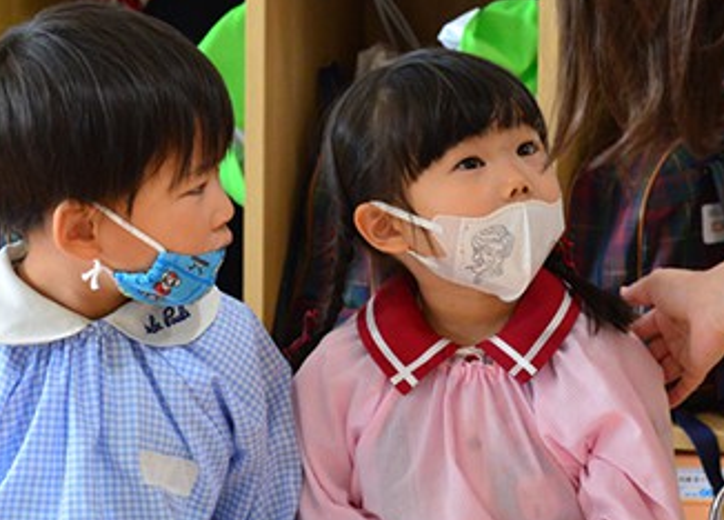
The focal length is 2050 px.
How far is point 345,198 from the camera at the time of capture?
7.06 ft

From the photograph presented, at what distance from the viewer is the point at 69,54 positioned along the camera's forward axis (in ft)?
6.33

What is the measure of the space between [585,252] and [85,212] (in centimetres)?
112

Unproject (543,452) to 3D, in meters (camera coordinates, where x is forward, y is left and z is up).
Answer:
(2.05, -0.18, -0.19)

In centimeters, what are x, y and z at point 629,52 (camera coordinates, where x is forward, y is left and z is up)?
(139, -18, 14)

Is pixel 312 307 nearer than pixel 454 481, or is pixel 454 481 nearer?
pixel 454 481

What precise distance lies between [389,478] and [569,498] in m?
0.18

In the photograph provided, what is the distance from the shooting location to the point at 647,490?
200 cm

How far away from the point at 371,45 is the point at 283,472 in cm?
139

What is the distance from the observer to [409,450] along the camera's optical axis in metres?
2.06

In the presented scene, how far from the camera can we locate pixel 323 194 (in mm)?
2915

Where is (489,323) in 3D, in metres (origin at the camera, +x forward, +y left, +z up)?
(2.12, -0.13, -0.07)

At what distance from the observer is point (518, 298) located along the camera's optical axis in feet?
6.86

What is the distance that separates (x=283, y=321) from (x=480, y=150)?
0.95m

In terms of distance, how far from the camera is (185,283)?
1947 mm

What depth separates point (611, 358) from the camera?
2053mm

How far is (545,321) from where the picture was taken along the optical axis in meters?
2.07

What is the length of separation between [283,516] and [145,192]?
356mm

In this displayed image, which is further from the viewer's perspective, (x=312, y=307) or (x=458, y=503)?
(x=312, y=307)

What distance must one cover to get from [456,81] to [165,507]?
520mm
